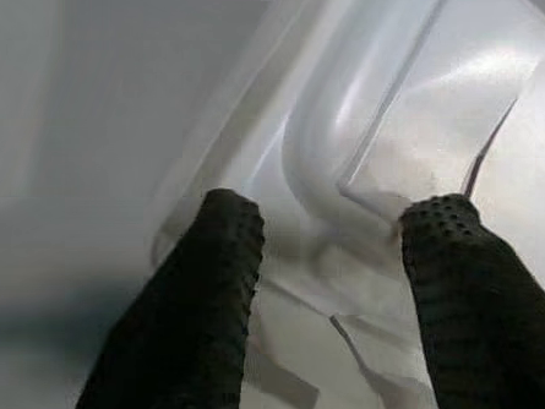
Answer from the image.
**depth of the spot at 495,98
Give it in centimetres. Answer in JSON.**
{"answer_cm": 11.3}

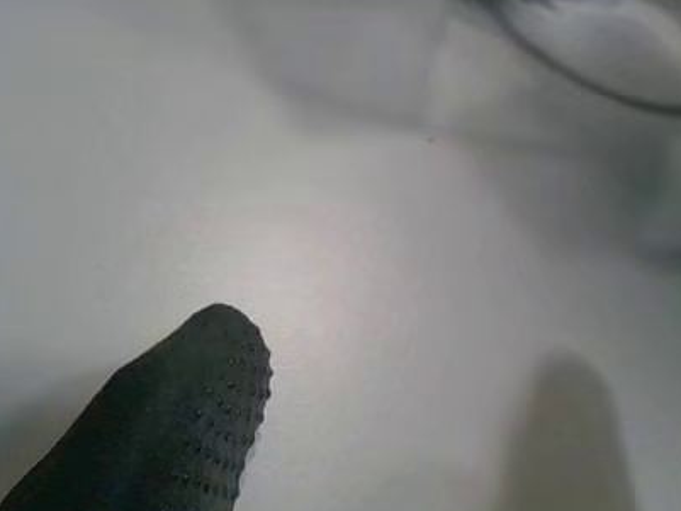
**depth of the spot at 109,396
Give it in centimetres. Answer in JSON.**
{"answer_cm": 7.3}

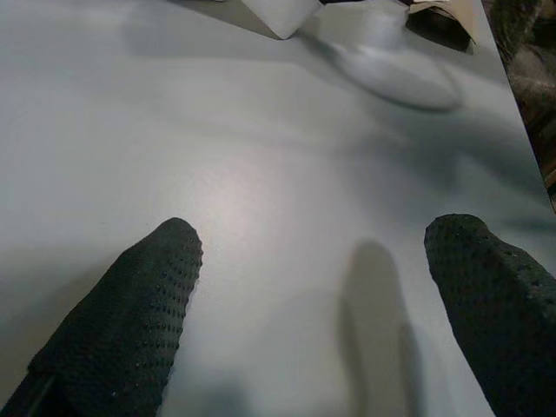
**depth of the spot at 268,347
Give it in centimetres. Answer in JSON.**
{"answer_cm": 9.3}

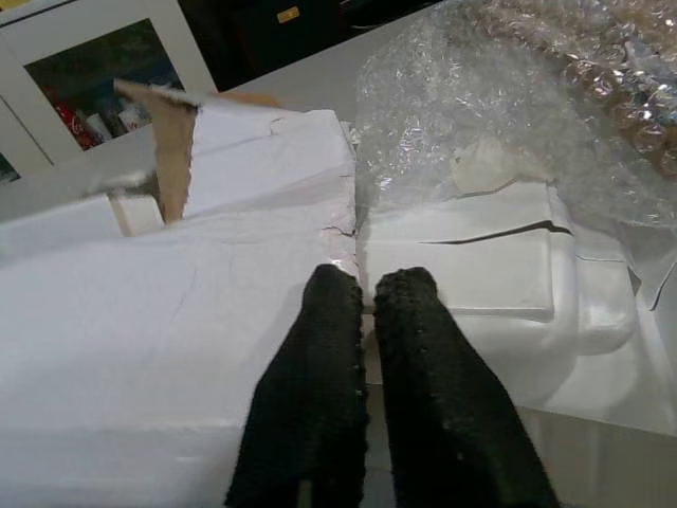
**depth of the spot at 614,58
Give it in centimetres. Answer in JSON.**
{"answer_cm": 11.3}

